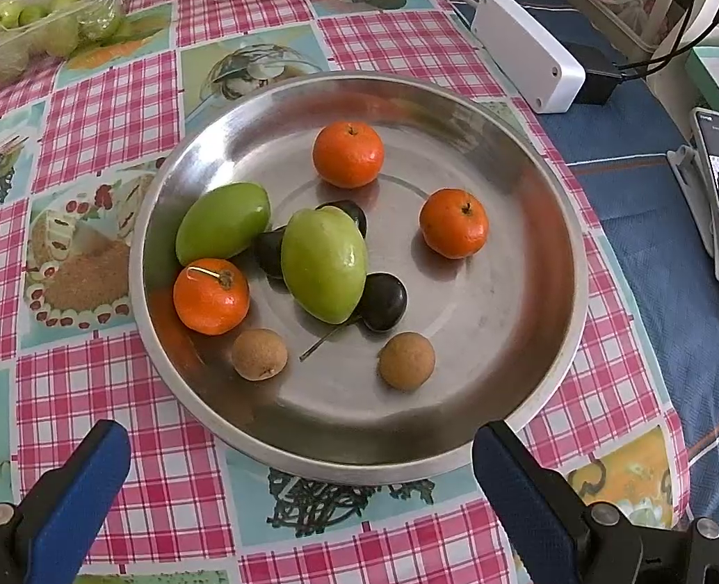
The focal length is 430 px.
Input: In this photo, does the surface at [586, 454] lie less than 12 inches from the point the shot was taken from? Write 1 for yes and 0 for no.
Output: 1
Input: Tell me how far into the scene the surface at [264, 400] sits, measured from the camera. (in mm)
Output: The surface at [264, 400] sits about 192 millimetres away.
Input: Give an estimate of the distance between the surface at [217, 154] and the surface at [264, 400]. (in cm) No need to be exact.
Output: Just about 14 centimetres.
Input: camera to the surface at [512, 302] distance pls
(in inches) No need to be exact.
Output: Roughly 9 inches from the viewpoint.
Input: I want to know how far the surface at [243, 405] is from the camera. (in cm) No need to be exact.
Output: It's roughly 18 centimetres from the lens.
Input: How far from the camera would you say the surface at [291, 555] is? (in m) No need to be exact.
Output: 0.17 metres from the camera.
